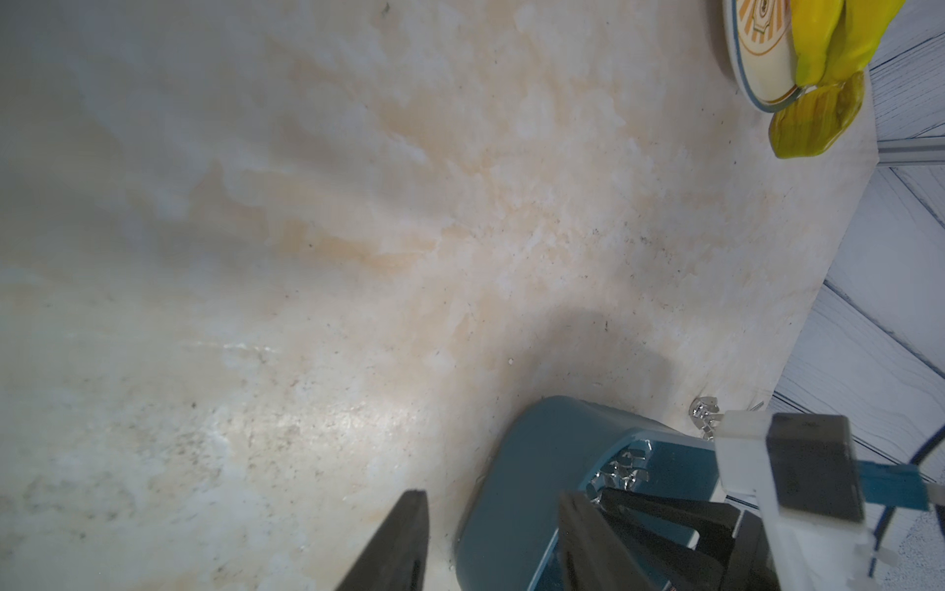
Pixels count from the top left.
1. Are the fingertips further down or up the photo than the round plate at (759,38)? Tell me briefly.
In the photo, the fingertips appear further down.
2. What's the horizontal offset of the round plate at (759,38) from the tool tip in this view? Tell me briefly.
Estimate: 0.197 m right.
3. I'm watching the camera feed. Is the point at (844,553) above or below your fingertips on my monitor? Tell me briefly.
In the image, the point at (844,553) is below the fingertips.
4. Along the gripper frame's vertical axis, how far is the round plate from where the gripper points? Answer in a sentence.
That's 0.142 m up, gripper frame.
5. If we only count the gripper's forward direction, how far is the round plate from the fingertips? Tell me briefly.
0.227 m ahead.
